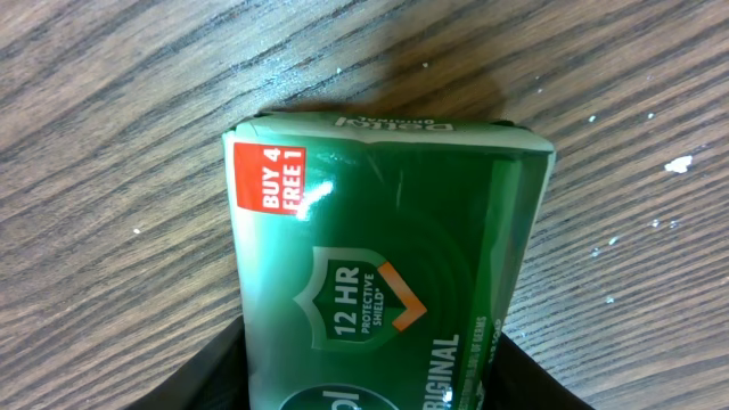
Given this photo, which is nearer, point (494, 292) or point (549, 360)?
point (494, 292)

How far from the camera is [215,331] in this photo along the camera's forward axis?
105mm

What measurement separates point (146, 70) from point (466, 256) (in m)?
0.08

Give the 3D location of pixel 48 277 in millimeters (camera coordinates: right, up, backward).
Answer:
(-85, -20, -100)

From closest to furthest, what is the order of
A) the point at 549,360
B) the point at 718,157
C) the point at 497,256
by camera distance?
the point at 497,256
the point at 718,157
the point at 549,360

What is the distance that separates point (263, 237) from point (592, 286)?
8.6 cm

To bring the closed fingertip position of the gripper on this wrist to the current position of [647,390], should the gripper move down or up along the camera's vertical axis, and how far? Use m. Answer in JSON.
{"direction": "down", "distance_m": 0.021}

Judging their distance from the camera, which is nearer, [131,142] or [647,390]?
[131,142]

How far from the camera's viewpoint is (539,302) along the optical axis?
0.10 m

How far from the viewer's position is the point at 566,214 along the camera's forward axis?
3.50 inches

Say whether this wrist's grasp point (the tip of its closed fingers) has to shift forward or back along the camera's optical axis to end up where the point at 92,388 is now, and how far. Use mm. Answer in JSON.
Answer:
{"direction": "forward", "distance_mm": 20}

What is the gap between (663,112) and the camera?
3.12 inches

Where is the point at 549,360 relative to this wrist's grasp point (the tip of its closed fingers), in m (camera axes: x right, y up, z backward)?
(0.055, -0.011, -0.012)

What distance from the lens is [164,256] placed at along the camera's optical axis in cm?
9.6

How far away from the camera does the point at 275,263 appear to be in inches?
2.54

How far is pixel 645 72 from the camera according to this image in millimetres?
76

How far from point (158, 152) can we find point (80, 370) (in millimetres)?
79

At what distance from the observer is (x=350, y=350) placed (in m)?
0.07

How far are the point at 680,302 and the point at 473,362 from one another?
0.234 feet

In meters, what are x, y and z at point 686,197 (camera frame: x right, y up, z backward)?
(0.077, 0.001, -0.087)

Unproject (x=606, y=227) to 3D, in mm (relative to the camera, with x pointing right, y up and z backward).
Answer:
(60, -6, -90)

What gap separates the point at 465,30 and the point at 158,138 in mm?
71

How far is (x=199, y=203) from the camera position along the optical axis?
90 millimetres

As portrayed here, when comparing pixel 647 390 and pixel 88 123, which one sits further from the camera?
pixel 647 390

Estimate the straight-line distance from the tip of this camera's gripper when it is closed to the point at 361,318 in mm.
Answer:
32

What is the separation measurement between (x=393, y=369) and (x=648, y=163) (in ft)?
0.24

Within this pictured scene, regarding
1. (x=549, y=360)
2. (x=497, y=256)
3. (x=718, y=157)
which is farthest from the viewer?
(x=549, y=360)
